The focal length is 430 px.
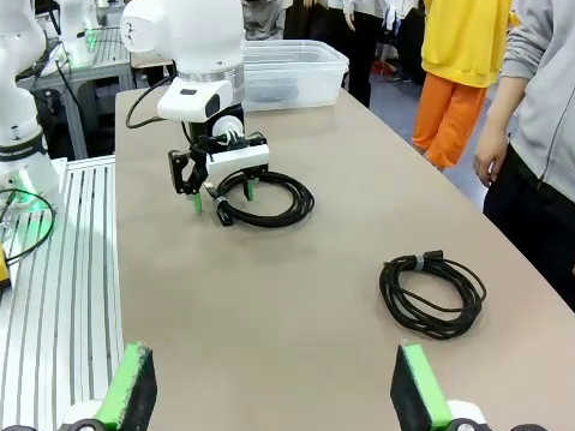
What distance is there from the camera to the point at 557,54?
2.479 feet

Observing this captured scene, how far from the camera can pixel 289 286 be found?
55.1 cm

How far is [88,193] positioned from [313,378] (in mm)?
738

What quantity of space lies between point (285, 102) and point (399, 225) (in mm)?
458

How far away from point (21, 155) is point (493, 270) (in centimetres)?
94.6

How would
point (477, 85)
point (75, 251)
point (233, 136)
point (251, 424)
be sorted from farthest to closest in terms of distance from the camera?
point (477, 85) > point (75, 251) > point (233, 136) > point (251, 424)

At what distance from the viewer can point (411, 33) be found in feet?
11.77

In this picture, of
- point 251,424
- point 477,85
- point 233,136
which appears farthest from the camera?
point 477,85

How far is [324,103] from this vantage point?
3.366 feet

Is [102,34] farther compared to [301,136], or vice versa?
[102,34]

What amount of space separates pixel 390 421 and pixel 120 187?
1.836ft

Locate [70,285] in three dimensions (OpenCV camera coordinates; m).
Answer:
(-0.391, 0.123, 0.712)

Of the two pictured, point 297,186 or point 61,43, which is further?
point 61,43

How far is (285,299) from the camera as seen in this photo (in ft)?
1.75

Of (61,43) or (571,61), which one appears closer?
(571,61)

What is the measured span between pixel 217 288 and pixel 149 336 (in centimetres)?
11.0

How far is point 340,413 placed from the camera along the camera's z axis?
409 mm

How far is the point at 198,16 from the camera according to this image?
463 mm

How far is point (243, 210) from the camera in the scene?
675 mm

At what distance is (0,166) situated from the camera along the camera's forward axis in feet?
2.71

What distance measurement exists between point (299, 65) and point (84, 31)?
1338 mm

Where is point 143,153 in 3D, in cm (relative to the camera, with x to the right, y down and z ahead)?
(-27.7, -12.3, 80.9)

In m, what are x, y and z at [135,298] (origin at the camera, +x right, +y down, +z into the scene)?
(-0.190, 0.103, 0.516)
